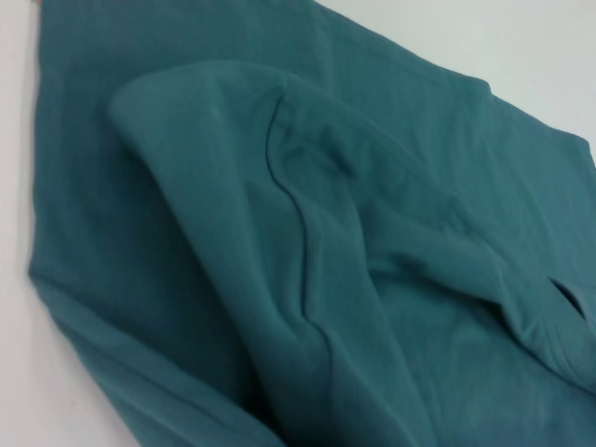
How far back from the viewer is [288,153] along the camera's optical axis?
0.978ft

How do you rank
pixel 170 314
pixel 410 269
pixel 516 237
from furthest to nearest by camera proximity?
pixel 516 237 > pixel 410 269 > pixel 170 314

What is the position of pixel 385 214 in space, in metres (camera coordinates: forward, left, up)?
(0.330, -0.054, 0.007)

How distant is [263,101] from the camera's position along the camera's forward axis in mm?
281

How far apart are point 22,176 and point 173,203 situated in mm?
57

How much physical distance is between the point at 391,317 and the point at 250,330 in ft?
0.345

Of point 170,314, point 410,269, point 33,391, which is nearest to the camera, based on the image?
point 33,391

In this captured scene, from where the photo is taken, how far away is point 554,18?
0.751 meters

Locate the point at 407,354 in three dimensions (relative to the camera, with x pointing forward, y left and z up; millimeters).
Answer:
(295, -60, -66)

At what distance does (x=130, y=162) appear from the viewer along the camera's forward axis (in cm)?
25.0

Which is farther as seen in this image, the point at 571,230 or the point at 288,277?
the point at 571,230

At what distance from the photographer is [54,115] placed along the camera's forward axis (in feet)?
0.786

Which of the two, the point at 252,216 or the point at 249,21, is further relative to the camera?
the point at 249,21

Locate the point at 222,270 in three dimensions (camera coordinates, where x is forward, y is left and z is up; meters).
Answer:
(0.223, 0.028, -0.017)

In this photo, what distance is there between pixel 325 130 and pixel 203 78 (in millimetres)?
82

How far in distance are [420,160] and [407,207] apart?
61 mm

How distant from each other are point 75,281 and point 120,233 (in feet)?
0.094

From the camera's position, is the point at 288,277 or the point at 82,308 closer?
the point at 82,308

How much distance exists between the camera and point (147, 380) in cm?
20.5

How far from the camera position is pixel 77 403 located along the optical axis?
19.2 cm

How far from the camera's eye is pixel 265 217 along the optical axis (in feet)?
0.823

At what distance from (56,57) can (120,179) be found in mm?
65

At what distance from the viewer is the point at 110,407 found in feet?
0.650
